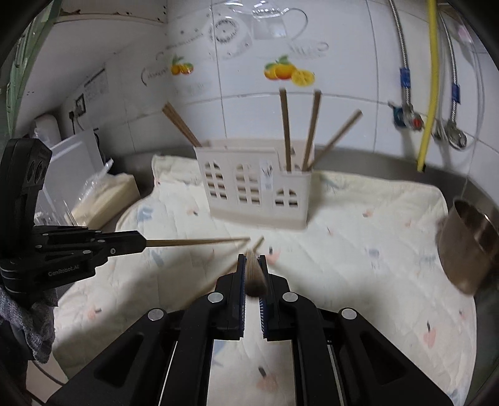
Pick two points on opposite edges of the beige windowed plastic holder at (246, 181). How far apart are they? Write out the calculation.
Real size ≈ 15.1 cm
Opposite edges: (250, 224), (253, 139)
Apparent size = √((253 − 250)² + (224 − 139)²) = 85 px
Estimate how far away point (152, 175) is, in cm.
50.9
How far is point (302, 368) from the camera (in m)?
0.042
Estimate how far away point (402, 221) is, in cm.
30.3
